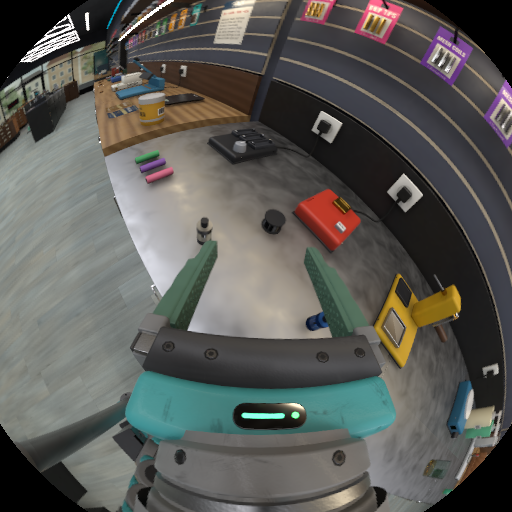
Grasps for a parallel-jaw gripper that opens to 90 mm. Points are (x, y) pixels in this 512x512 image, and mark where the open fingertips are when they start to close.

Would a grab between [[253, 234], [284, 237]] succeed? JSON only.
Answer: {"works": false, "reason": "slips"}

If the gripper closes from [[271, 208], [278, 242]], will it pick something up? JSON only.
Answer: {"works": true}

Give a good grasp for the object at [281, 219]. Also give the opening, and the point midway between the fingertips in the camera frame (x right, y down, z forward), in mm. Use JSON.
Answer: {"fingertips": [[257, 216], [286, 231]], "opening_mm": 63, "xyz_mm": [31, -62, 352]}

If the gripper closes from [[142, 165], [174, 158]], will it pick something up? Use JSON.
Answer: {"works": false, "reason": "misses"}

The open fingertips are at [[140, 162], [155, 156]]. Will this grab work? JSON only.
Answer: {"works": false, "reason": "too_narrow"}

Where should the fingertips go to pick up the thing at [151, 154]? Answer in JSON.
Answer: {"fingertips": [[132, 164], [162, 155]]}

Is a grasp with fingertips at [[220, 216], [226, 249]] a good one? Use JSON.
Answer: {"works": false, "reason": "misses"}

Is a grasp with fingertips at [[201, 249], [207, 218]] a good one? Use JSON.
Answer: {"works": true}

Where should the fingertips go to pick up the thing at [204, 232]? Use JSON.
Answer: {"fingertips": [[190, 233], [218, 232]]}

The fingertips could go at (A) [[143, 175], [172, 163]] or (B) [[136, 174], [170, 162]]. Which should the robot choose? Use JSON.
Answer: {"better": "B", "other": "slips"}

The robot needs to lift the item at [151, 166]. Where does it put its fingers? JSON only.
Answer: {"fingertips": [[138, 173], [167, 162]]}

